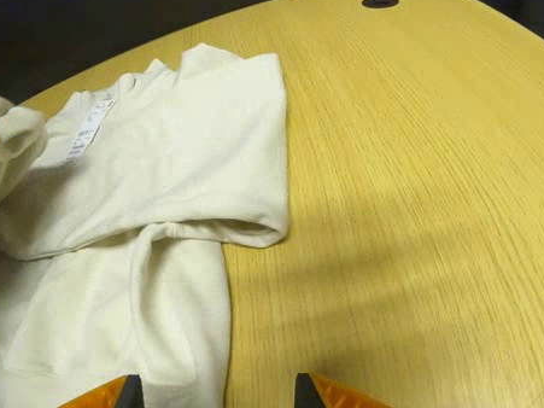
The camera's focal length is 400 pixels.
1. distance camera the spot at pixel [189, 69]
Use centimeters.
36.4 centimeters.
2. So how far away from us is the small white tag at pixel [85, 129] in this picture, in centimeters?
46.1 centimeters.
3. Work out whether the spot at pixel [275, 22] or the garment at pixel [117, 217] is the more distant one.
The spot at pixel [275, 22].
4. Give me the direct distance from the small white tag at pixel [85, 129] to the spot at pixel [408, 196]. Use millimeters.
410 millimeters.
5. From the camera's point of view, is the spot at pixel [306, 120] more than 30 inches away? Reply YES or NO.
NO.
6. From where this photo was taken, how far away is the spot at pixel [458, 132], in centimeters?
28.5 centimeters.
